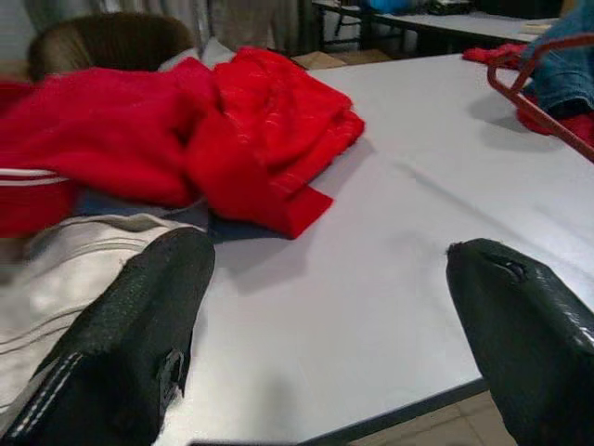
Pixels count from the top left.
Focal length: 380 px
Does the camera see the surface at 378,412 from a shorter distance than the surface at 297,329? True or false? true
The surface at 255,382 — depth? 206 mm or so.
Of the surface at 27,334 and the surface at 61,127, which lies nearer to the camera? The nearer one is the surface at 27,334.
From where this photo was taken, how far away is the surface at 237,407? Maybe 195 mm.
What's the z-distance of the surface at 284,148 from the camera? 323 mm, roughly.
